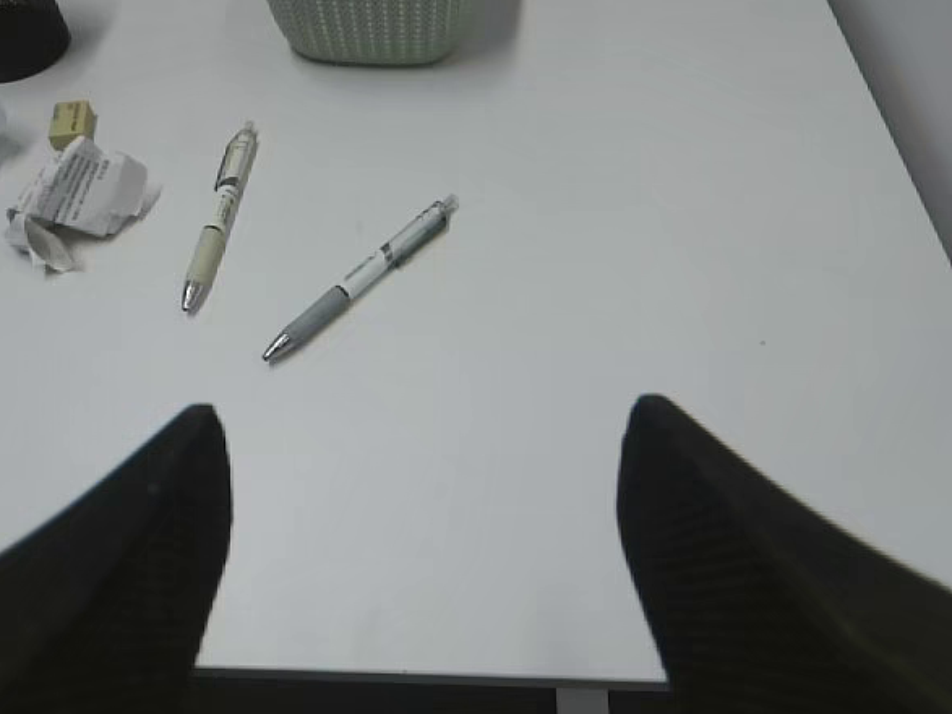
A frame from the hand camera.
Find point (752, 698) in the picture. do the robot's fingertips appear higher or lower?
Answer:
higher
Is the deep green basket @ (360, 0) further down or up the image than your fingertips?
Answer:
up
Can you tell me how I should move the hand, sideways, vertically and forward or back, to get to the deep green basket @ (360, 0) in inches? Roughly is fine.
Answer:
left 1; up 1; forward 16
